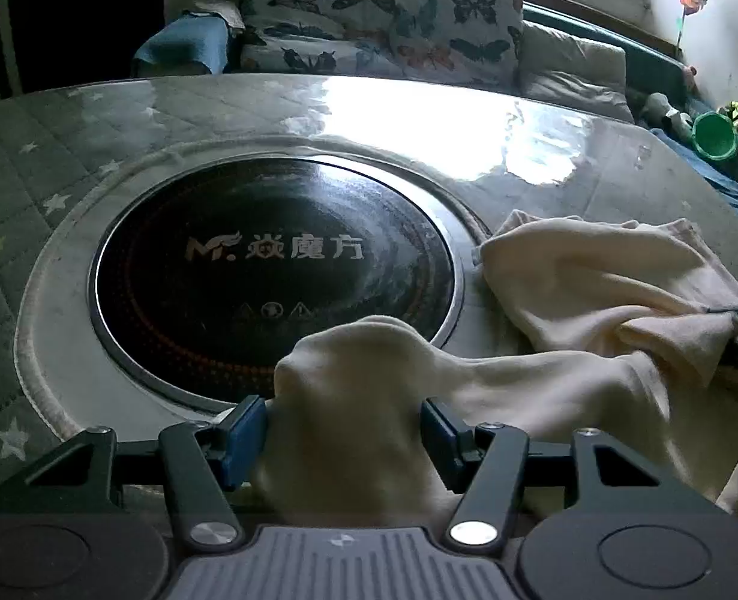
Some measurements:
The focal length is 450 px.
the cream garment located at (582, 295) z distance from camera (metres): 0.26
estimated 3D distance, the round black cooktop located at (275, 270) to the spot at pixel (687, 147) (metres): 2.28
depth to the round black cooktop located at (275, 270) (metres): 0.27
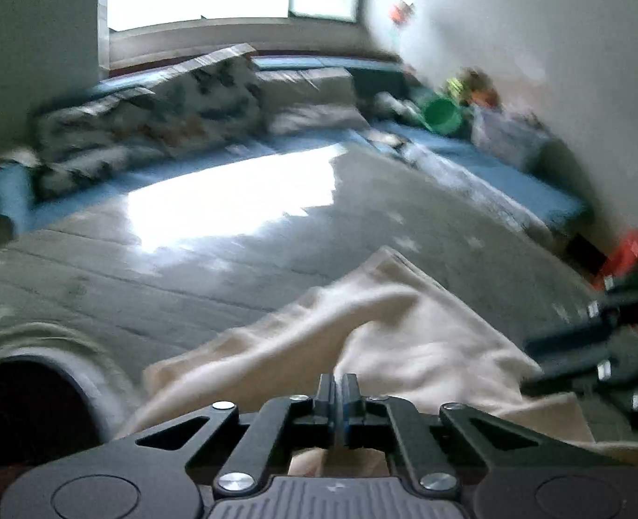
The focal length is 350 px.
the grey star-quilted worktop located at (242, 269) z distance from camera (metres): 0.31
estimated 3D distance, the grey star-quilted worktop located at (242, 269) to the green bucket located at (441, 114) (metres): 2.01
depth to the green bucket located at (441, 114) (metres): 1.92
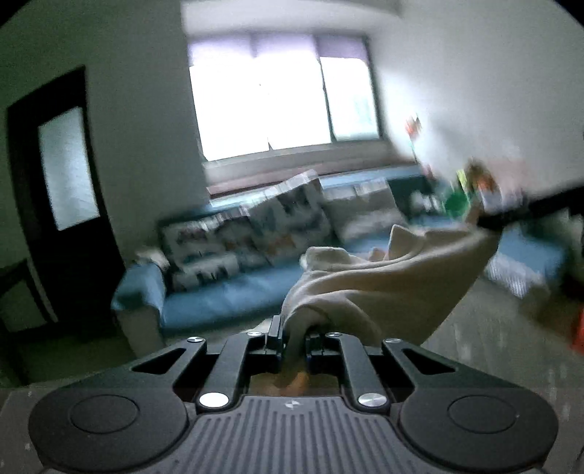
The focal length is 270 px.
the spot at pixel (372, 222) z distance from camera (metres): 1.90
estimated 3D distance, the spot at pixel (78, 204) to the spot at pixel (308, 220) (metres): 2.11
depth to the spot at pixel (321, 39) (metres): 2.37
